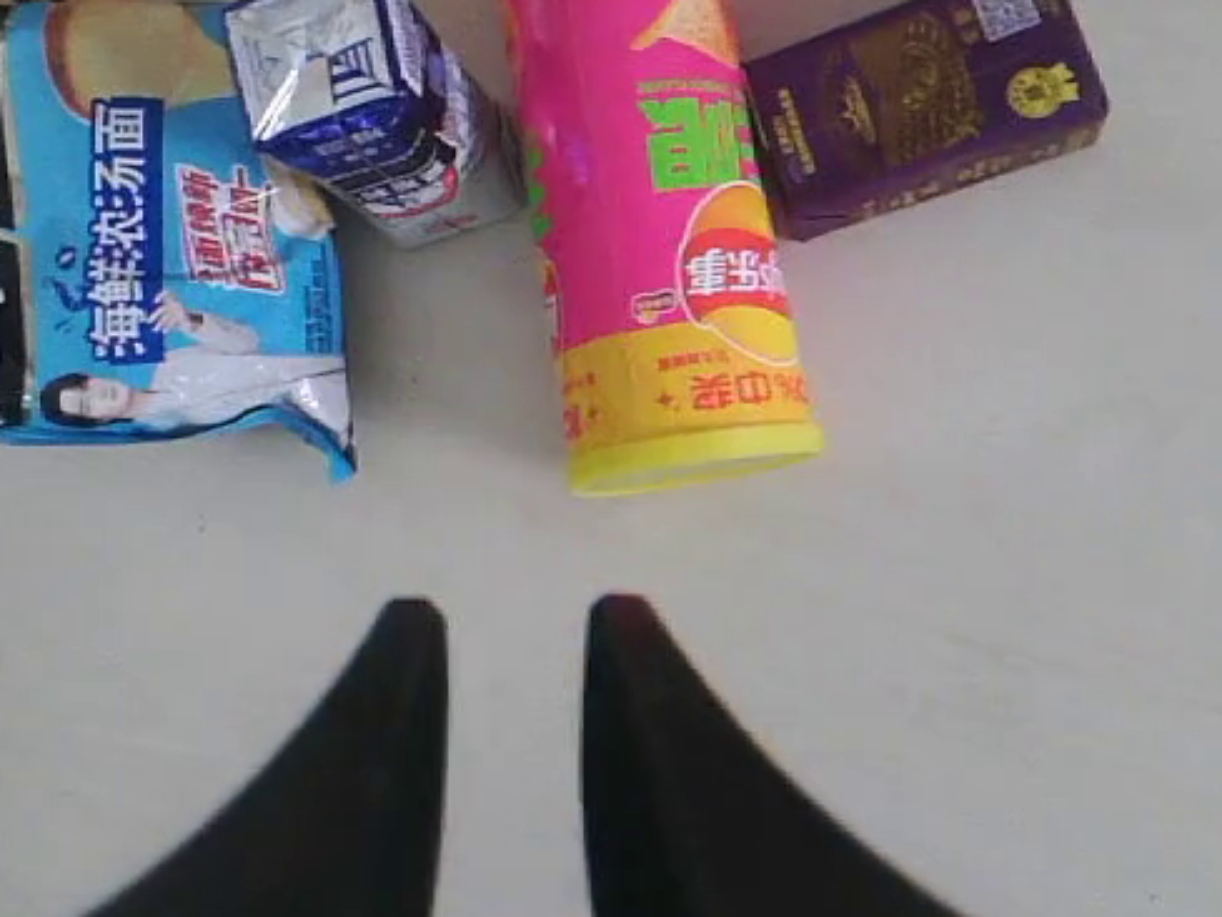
Prompt: How wide should I open the fingers to get around the dark purple carton at column 965, row 83 in cm? No need to be exact. Write numbers in words.
Response: Five centimetres

Prompt: Can you tell how far the dark purple carton at column 965, row 83 is from the camera in cm? No need to be exact. Write numbers in words.
Response: Thirty-four centimetres

